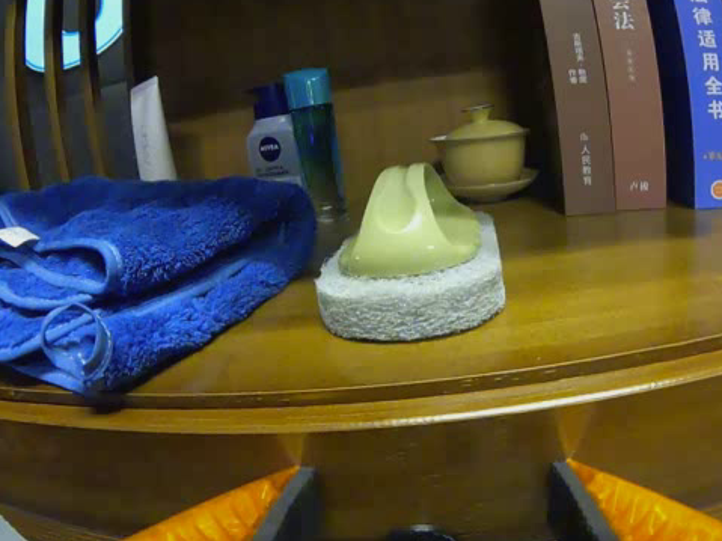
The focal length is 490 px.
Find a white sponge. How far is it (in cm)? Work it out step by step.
Location: (379, 308)
Endpoints: (319, 312), (500, 263)
Apparent size = sqrt((500 - 319)**2 + (312 - 263)**2) = 188 px
Actual size ~ 6.9 cm
Depth = focal length * actual size / apparent size = 490 * 6.9 / 188 = 18.0 cm
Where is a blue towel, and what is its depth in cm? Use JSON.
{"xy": [137, 262], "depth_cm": 16.6}
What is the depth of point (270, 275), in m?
0.234
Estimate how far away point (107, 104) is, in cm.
35.2
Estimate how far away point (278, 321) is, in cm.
20.0
